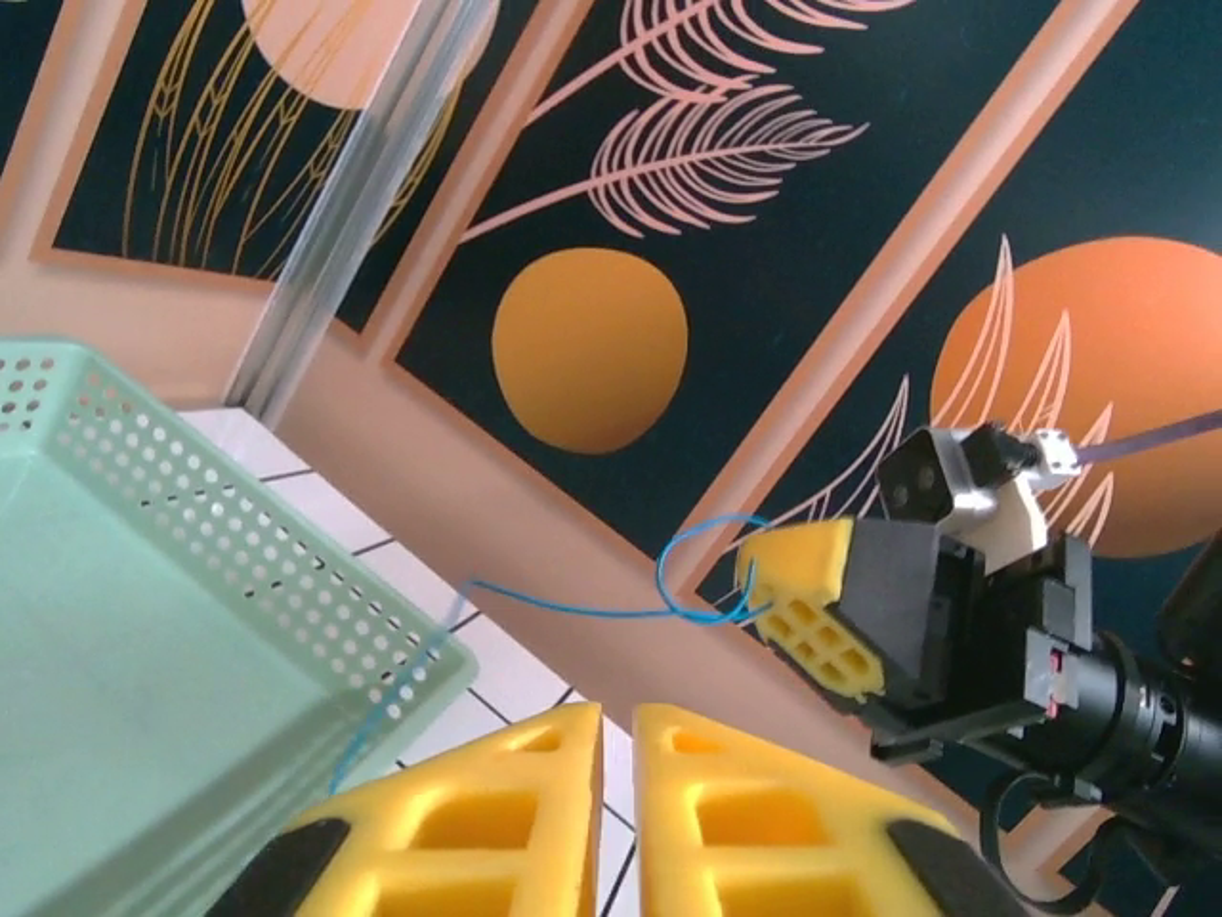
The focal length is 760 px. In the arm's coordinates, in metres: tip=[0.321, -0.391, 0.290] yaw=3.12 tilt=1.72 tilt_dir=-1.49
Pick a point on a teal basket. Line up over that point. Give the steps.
Teal basket: at (201, 650)
Going straight down, the gripper lands: below the image
Offset right in the image ≈ -0.113 m
Offset up in the image ≈ 0.301 m
Image right, in the arm's axes = (cos(yaw), sin(yaw)) = (cos(3.12), sin(3.12)) = (-1.000, 0.022)
Image up, in the arm's axes = (-sin(yaw), cos(yaw)) = (-0.022, -1.000)
Move = offset right * image right + offset up * image up = -0.113 * (-1.000, 0.022) + 0.301 * (-0.022, -1.000) = (0.106, -0.303) m
Goal = tip + move = (0.321, -0.391) + (0.106, -0.303) = (0.427, -0.694) m
Distance to move = sqrt(0.106^2 + (-0.303)^2) = 0.321 m
Lined up before the move (within 0.02 m)? 0.321 >= 0.02, so no
